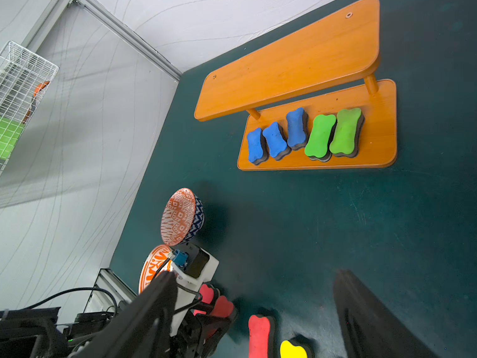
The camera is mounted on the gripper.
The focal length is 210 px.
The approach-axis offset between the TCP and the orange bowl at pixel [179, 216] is 31 cm.
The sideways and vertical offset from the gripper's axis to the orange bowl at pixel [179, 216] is 16 cm left and 22 cm down.
